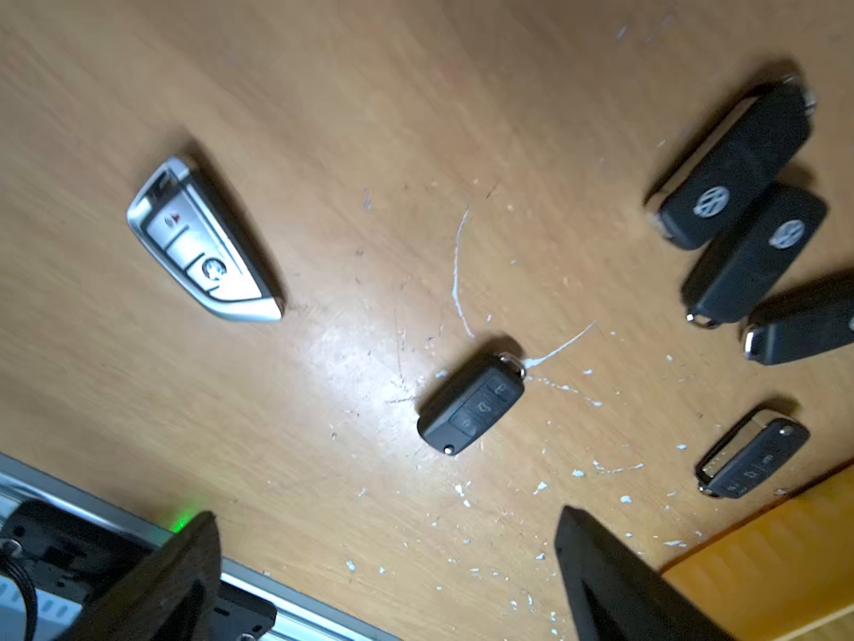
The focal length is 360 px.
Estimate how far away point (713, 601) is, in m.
0.252
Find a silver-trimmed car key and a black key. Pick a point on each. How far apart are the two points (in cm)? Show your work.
Silver-trimmed car key: pixel (181, 221), depth ≈ 15.7 cm
Black key: pixel (750, 255), depth ≈ 17.2 cm
Gap in the image plane ≈ 26.5 cm
Depth gap = 17.2 − 15.7 = 1.5 cm
Total distance = √(gap in the image plane² + depth gap²) = √(26.5² + 1.5²) = 26.5 cm
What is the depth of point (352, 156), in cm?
16.1
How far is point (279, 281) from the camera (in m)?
0.184
